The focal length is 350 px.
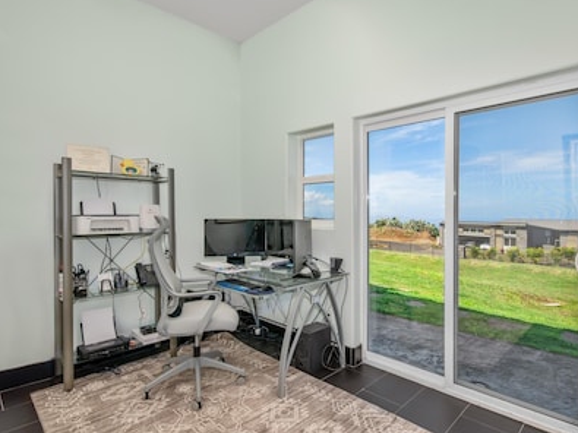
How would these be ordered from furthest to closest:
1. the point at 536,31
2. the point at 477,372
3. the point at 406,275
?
the point at 406,275 > the point at 477,372 > the point at 536,31

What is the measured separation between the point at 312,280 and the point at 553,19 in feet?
7.32

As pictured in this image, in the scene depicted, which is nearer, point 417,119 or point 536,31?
point 536,31

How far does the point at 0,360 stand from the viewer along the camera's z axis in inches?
104

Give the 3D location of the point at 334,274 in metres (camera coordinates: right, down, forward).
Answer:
(0.40, 0.51, 2.93)

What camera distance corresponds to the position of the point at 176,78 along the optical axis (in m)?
3.62

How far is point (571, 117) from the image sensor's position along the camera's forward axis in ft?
6.63

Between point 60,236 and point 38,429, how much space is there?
1.35 metres

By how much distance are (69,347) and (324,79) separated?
3008 millimetres

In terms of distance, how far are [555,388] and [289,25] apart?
12.2 ft

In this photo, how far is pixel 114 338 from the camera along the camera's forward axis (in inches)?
119

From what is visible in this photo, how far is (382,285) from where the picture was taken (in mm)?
2990

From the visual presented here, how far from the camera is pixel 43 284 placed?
284 centimetres

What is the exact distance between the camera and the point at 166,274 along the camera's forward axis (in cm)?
246

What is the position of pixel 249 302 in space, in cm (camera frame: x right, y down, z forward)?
(-43, 98, 386)

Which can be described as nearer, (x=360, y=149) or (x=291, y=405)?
(x=291, y=405)

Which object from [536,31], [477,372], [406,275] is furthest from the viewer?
[406,275]

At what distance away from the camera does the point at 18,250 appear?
108 inches

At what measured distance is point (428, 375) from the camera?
259 centimetres

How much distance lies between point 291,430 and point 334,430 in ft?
0.85

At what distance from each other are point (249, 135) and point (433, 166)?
7.05 feet

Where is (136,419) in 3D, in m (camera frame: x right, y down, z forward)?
(-0.97, 1.31, 2.20)

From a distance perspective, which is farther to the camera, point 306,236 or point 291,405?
point 306,236
